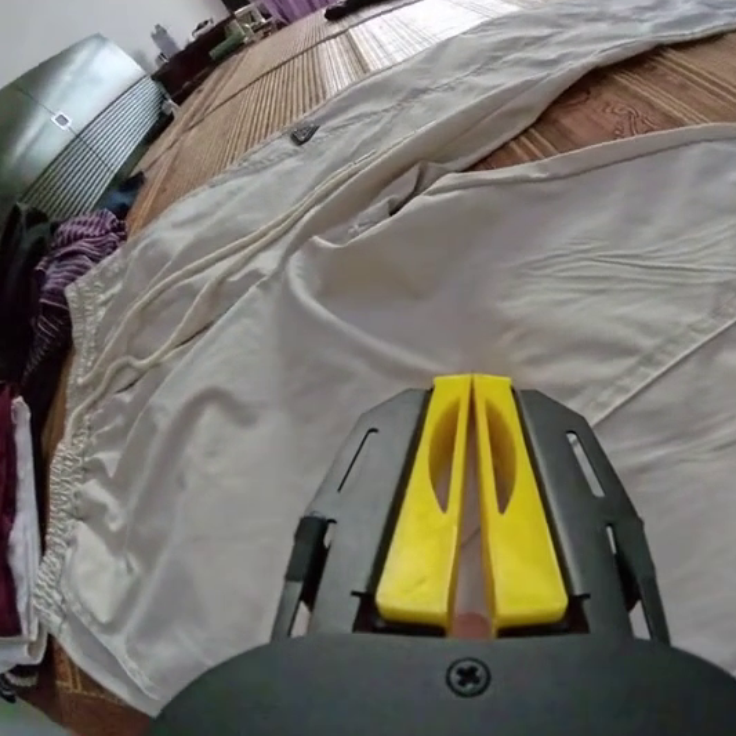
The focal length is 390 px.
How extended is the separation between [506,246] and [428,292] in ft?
0.273

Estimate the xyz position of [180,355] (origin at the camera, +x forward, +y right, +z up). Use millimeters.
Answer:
(458, -230, 16)

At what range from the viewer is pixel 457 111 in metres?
0.431

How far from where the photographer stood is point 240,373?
0.392m

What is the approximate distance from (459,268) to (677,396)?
0.706ft

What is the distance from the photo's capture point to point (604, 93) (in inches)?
15.73

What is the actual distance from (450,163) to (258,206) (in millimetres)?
293

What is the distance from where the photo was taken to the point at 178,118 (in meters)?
1.629

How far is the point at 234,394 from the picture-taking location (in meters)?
0.384

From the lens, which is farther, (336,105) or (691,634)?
(336,105)

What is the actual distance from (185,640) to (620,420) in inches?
15.81

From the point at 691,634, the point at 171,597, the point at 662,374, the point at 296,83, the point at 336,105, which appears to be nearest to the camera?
the point at 691,634

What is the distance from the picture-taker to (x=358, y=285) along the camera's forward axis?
0.369 m

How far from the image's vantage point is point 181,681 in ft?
0.851

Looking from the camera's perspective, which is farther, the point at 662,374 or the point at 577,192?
the point at 577,192

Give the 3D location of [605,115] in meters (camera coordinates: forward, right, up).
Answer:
(0.378, 0.284, 0.336)

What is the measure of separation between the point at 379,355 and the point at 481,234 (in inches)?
5.83

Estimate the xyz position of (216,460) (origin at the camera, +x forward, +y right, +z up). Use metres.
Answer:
(0.361, -0.148, -0.085)

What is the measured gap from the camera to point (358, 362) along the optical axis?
33.8cm

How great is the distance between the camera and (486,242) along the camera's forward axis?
0.338 meters

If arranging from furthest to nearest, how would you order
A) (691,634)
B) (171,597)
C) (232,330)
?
(232,330) → (171,597) → (691,634)

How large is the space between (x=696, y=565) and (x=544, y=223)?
0.311m

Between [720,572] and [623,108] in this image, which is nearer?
[720,572]
